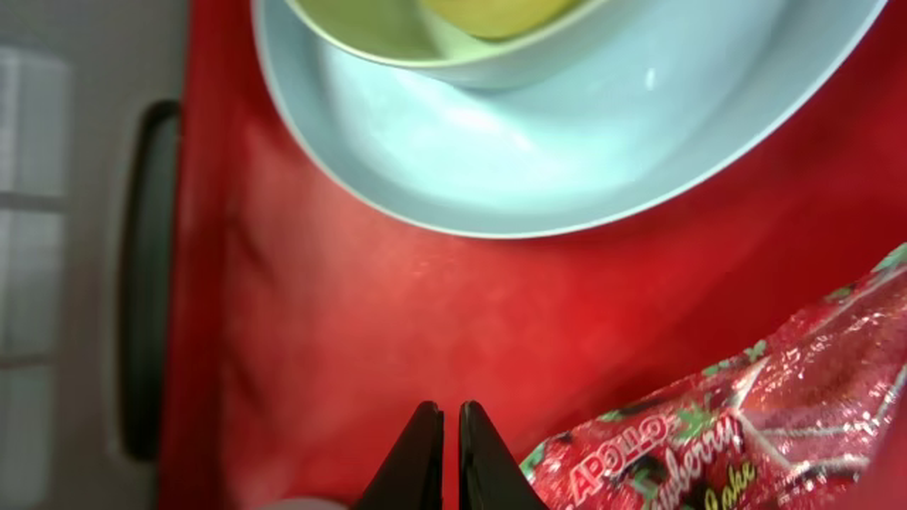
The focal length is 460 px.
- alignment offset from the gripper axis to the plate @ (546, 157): Right by 3.0 cm, then up by 3.9 cm.
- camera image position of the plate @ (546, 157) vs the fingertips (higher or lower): Higher.
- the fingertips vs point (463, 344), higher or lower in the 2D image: Lower.
